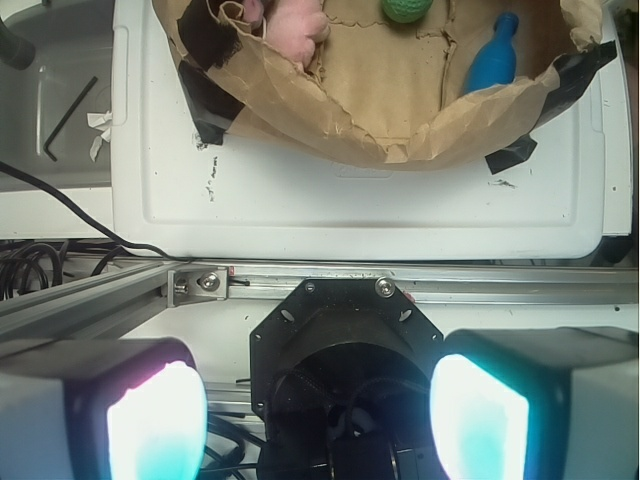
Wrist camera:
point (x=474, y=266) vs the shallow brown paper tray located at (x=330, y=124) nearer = the shallow brown paper tray located at (x=330, y=124)
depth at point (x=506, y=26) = 244 millimeters
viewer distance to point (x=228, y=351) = 311 millimeters
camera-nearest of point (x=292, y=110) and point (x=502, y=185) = point (x=292, y=110)
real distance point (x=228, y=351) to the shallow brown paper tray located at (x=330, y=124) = 241 millimeters
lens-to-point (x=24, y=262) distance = 322 millimeters
